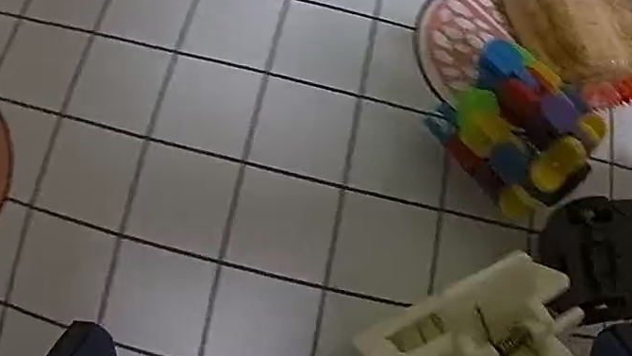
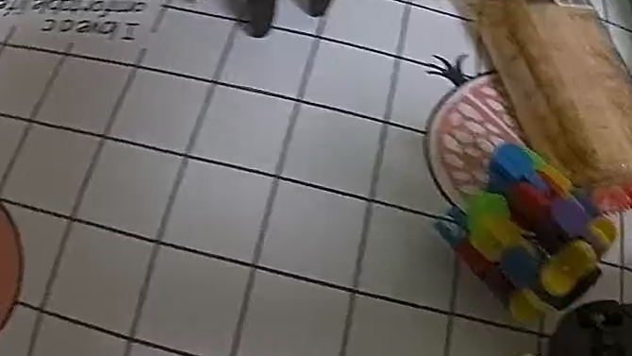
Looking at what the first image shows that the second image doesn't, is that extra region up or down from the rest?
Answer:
down
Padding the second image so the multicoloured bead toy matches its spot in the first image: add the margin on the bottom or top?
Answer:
bottom
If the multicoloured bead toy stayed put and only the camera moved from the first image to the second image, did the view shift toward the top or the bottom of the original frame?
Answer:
the top
